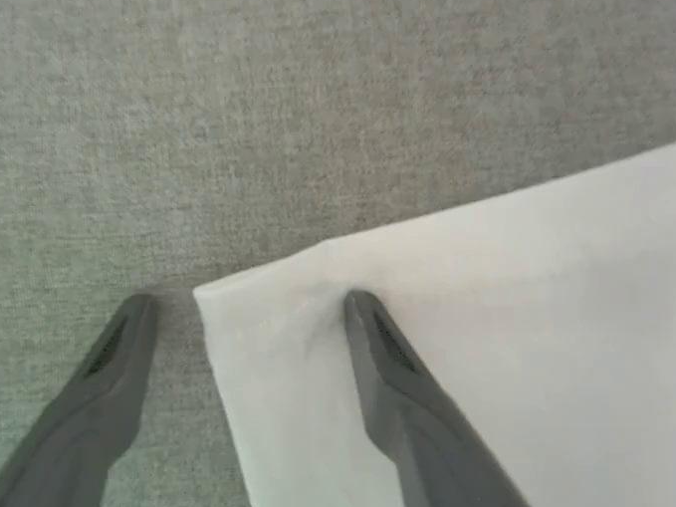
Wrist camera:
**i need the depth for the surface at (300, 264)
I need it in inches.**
Roughly 4.2 inches from the viewpoint.

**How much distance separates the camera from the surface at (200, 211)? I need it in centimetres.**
Roughly 10.7 centimetres.

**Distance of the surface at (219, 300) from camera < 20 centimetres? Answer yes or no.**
Yes

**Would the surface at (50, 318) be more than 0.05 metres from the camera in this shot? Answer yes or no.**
Yes

